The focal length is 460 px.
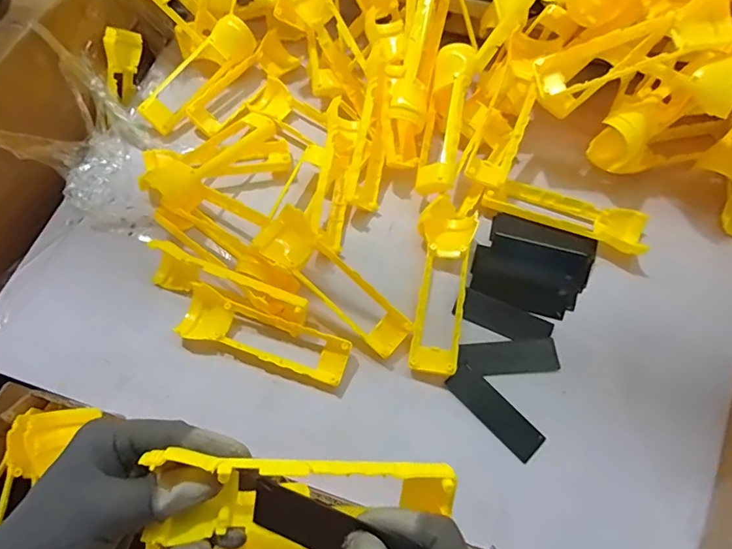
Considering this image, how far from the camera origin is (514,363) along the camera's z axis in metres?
0.435

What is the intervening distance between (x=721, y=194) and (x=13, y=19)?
769 millimetres

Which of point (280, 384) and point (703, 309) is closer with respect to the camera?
point (280, 384)

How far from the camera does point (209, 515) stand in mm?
239

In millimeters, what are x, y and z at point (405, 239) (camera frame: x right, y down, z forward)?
(41, -37, 496)

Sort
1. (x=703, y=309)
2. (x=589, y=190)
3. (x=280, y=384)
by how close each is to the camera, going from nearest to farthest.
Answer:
(x=280, y=384)
(x=703, y=309)
(x=589, y=190)

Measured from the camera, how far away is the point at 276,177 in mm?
521

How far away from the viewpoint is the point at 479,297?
0.461 meters

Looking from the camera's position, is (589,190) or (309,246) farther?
(589,190)

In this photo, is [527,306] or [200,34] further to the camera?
[200,34]

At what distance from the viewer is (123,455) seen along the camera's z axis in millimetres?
229

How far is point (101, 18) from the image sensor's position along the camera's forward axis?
1.687ft

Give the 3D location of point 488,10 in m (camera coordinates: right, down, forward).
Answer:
(0.135, -0.297, 0.532)

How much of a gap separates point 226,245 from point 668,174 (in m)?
0.494

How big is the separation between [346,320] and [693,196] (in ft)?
1.326

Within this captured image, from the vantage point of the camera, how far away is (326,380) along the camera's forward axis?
0.410 meters

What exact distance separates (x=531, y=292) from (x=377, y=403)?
0.617ft

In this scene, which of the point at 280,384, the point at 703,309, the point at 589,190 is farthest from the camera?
the point at 589,190

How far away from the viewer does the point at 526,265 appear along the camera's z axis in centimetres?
47.1

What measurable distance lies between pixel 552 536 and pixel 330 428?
0.201 m

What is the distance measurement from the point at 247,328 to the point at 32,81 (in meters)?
0.337

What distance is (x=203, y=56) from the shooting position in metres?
0.584

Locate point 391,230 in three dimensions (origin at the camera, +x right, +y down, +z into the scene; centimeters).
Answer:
(2.6, -4.7, 49.8)
